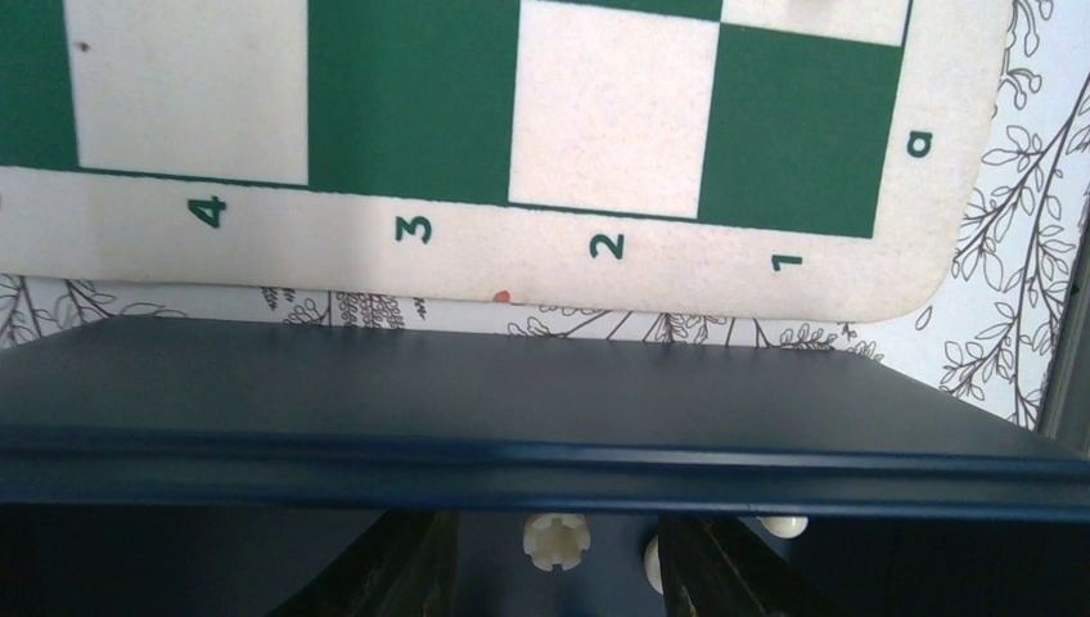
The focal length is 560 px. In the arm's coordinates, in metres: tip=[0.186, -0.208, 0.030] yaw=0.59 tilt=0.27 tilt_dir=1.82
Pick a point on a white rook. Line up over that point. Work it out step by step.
White rook: at (555, 540)
Spot straight below the gripper: (557, 508)
Error right in the image: about -0.002 m
Error up in the image: about -0.002 m
Image right, in the arm's axes = (cos(yaw), sin(yaw)) = (cos(0.59), sin(0.59)) = (0.831, 0.556)
Image up, in the arm's axes = (-sin(yaw), cos(yaw)) = (-0.556, 0.831)
Move = error right * image right + error up * image up = -0.002 * (0.831, 0.556) + (-0.002) * (-0.556, 0.831) = (-0.001, -0.003) m
Target = tip + move = (0.186, -0.208) + (-0.001, -0.003) = (0.185, -0.211) m
Distance to move = sqrt((-0.001)^2 + (-0.003)^2) = 0.003 m
Lined up before the move (within 0.02 m)? 0.003 < 0.02, so yes
